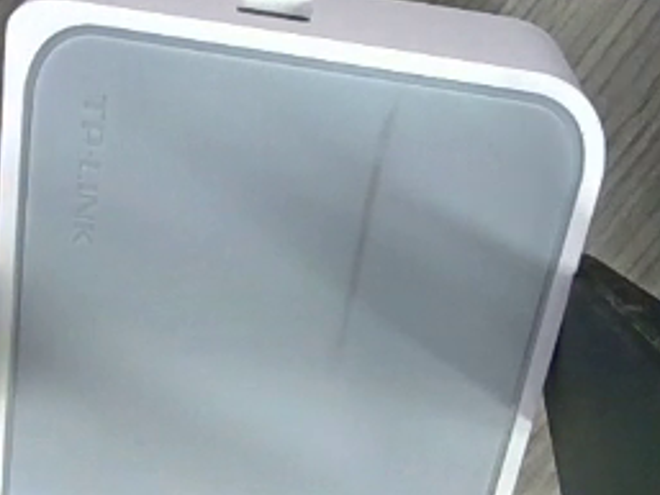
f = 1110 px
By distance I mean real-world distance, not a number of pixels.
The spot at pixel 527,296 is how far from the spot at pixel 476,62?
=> 30mm
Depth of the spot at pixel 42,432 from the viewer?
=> 145mm
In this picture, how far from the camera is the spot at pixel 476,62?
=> 124mm
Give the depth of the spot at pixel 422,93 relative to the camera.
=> 124mm
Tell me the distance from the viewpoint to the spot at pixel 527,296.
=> 136mm
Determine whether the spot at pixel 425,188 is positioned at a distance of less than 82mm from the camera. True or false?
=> false
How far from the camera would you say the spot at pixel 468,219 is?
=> 132mm
